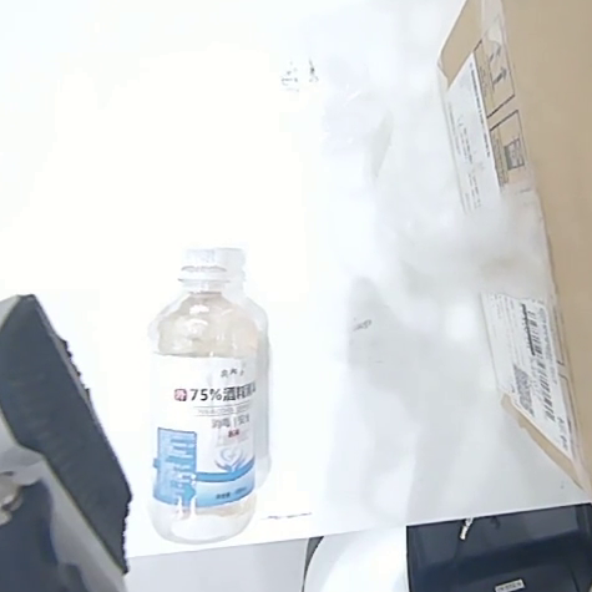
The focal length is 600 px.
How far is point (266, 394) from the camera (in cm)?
41.1
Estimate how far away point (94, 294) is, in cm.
39.5
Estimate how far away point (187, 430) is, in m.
0.349
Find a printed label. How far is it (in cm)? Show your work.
Position in the image: (205, 464)
Edge pixels: (202, 506), (204, 358)
Size in pixels = √((204 - 202)² + (506 - 358)²) = 148 px
Actual size ≈ 8.9 cm
Distance from the camera = focal length × actual size / size in pixels = 600 × 8.9 / 148 = 36.1 cm
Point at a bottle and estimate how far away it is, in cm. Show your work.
Position in the image: (205, 337)
Edge pixels: (205, 249), (205, 541)
Size in pixels = 541 - 249 = 292 px
Actual size ≈ 17.8 cm
Distance from the camera = focal length × actual size / size in pixels = 600 × 17.8 / 292 = 36.6 cm
